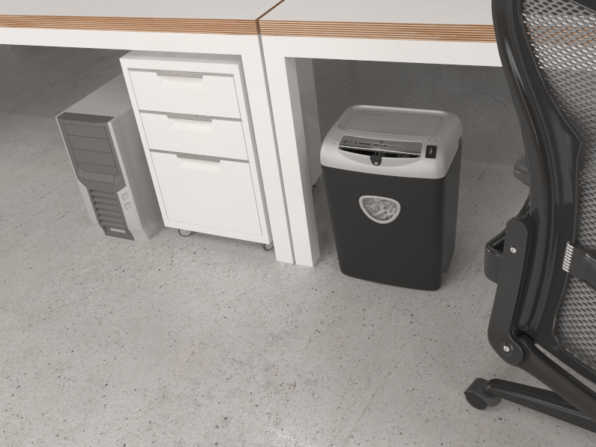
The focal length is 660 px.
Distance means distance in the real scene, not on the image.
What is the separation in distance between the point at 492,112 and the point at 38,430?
6.65ft

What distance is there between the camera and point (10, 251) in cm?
229

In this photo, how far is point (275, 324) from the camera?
1.84 meters

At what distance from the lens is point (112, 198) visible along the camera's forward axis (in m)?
2.16

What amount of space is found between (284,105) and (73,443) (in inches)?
38.1

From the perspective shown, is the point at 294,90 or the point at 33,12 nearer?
the point at 294,90

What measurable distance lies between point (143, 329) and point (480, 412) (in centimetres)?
93

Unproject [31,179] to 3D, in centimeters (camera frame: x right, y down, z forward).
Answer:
(-109, -18, 271)

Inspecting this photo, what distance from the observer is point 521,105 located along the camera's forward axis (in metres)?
0.94

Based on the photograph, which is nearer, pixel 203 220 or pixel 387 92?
pixel 203 220

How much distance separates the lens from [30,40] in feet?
6.43

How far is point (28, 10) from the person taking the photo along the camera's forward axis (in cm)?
195

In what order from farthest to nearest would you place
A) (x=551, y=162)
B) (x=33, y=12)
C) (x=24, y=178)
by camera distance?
(x=24, y=178) → (x=33, y=12) → (x=551, y=162)

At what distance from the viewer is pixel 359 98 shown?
2.98 m

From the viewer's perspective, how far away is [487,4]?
1.50 meters

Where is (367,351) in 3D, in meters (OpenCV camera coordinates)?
(0.18, 0.33, 1.72)

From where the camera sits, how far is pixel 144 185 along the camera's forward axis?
2183 millimetres

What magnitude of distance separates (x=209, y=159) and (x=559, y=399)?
1.11 meters

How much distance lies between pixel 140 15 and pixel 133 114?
392 mm

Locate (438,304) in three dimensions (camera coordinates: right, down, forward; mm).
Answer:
(382, 221, 1829)

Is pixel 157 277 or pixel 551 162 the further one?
pixel 157 277

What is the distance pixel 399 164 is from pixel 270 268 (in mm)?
596

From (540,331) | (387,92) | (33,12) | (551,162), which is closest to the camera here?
(551,162)
